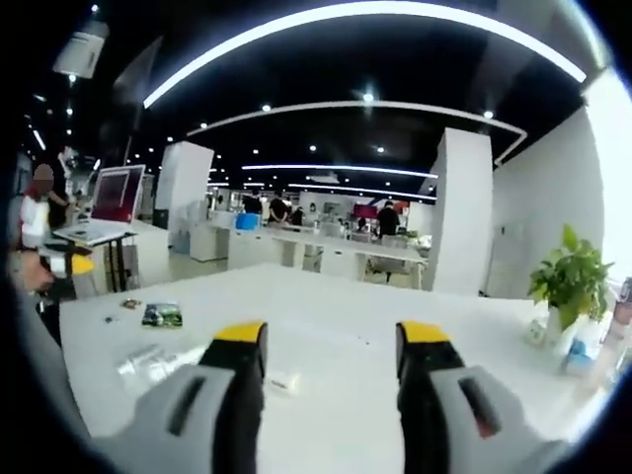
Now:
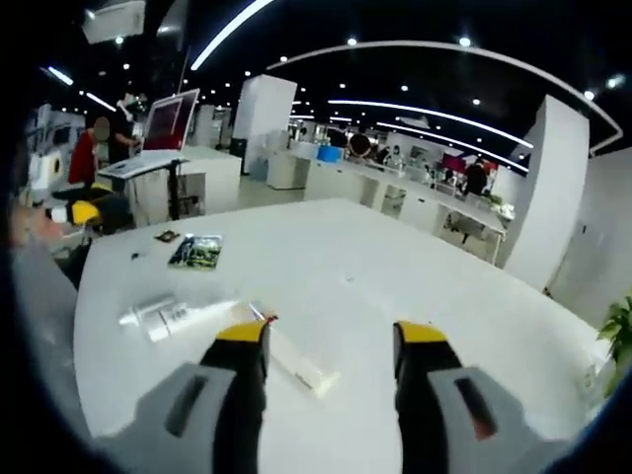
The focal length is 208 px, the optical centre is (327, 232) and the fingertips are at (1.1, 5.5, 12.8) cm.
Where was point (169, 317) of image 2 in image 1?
[164, 361]
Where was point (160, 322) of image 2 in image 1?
[157, 365]
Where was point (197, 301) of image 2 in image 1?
[181, 348]
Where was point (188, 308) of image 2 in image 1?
[176, 353]
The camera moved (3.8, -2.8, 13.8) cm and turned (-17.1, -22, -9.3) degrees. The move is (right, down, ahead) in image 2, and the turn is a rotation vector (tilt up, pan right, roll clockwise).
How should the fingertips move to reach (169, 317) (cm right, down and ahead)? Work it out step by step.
Match in image 1: (164, 361)
Lens distortion: too large to triangulate
Depth by eye ≈ 21.3 cm
Right of the camera ≈ -22.6 cm
Down from the camera ≈ 12.2 cm
From the fingertips = (right, down, depth) − fingertips = (-22.6, 12.2, 21.3) − (1.1, 5.5, 12.8) = (-23.7, 6.7, 8.5) cm
Would the fingertips close on that exact spot? no
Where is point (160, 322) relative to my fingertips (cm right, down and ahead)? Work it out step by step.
Match in image 1: (157, 365)
Lens distortion: too large to triangulate
Depth by eye ≈ 19.9 cm
Right of the camera ≈ -23.5 cm
Down from the camera ≈ 12.7 cm
From the fingertips = (right, down, depth) − fingertips = (-23.5, 12.7, 19.9) − (1.1, 5.5, 12.8) = (-24.6, 7.2, 7.1) cm
Would the fingertips close on that exact spot? no
